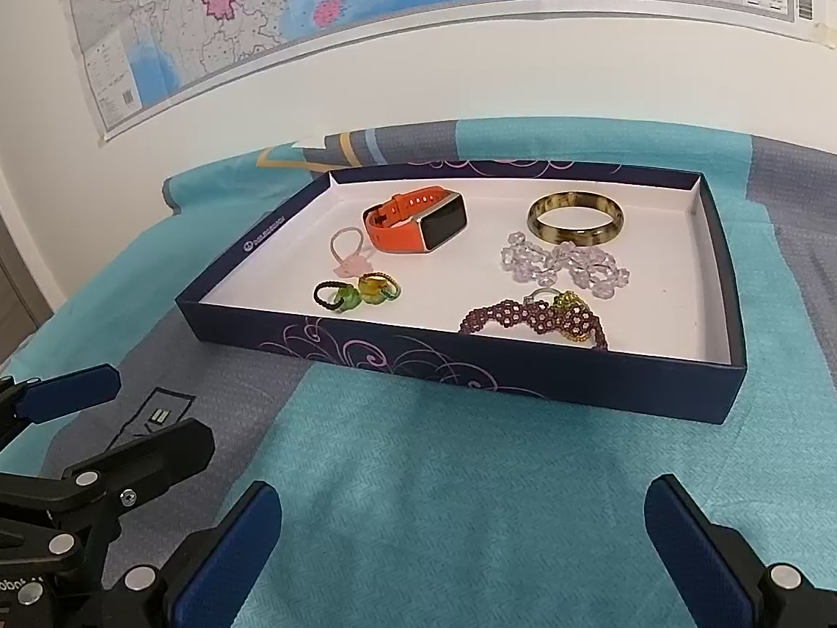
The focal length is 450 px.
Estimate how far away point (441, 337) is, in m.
0.17
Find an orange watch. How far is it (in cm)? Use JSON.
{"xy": [414, 224], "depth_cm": 25.8}
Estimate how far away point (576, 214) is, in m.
0.28
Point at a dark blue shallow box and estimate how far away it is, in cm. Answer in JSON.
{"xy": [575, 378], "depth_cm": 16.3}
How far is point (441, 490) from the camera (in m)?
0.16
